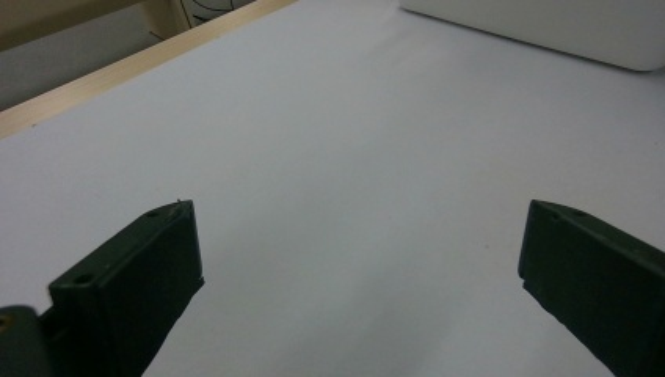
How much distance separates the camera from the surface at (510, 68), in mm?
317 millimetres
How far away does the surface at (336, 101) sit from the point where this was shot, in mm?
303 millimetres
Estimate the true distance between the surface at (275, 289) and the surface at (510, 68). In mm, please.
290 millimetres
Tell me which of the surface at (275, 289) and the surface at (305, 19) sits nearer to the lens.
the surface at (275, 289)
